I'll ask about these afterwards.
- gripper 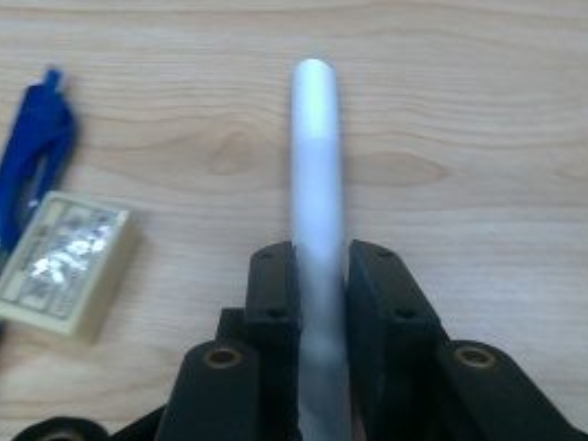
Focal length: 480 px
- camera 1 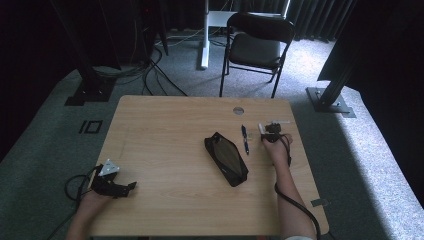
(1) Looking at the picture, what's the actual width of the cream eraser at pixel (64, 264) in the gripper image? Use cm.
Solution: 2.4 cm
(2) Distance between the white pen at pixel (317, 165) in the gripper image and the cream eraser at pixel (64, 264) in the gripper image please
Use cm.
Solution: 6.1 cm
